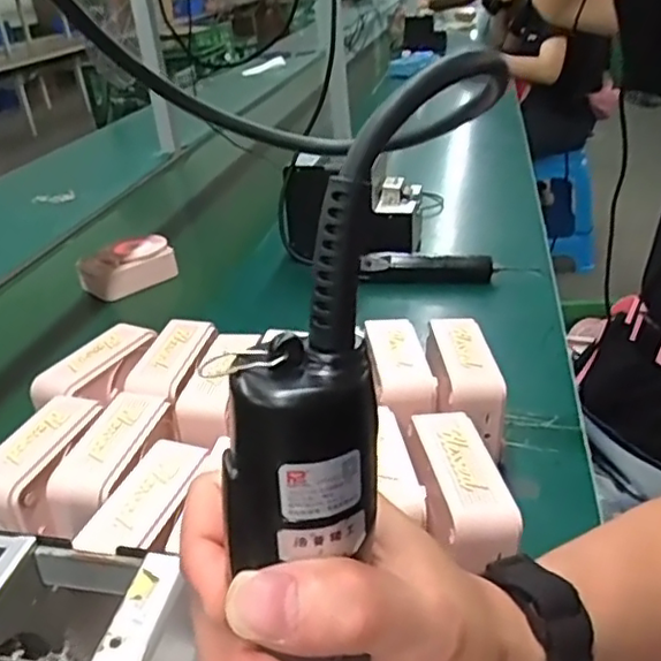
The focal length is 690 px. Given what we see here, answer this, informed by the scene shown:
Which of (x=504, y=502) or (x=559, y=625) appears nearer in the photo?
(x=559, y=625)

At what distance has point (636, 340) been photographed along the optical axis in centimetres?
79.9

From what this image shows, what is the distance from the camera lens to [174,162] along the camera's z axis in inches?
65.91

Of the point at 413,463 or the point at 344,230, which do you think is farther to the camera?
the point at 413,463

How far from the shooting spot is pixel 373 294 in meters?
0.939

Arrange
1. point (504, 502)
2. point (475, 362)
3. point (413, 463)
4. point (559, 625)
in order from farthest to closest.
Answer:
1. point (475, 362)
2. point (413, 463)
3. point (504, 502)
4. point (559, 625)

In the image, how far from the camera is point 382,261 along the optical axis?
0.947 meters

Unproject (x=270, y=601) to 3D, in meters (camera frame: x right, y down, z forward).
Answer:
(-0.015, 0.066, 0.166)

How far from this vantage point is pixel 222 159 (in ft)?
5.054

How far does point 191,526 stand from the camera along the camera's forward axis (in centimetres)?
20.8

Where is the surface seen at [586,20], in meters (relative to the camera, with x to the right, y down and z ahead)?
(0.319, -0.387, 0.888)

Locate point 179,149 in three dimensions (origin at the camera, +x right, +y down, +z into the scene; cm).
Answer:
(-37.9, -45.3, 173.7)

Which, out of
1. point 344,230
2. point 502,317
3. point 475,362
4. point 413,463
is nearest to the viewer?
point 344,230

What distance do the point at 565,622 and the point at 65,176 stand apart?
1539mm

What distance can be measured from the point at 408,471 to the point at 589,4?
2.174 feet

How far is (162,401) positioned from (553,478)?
1.099ft

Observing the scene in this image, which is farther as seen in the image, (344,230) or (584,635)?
(584,635)

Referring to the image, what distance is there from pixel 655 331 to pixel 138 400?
556mm

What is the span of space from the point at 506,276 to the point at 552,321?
11.2cm

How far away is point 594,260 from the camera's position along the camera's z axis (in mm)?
2648

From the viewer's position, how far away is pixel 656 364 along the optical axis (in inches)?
30.08

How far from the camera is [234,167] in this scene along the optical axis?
1.569 meters
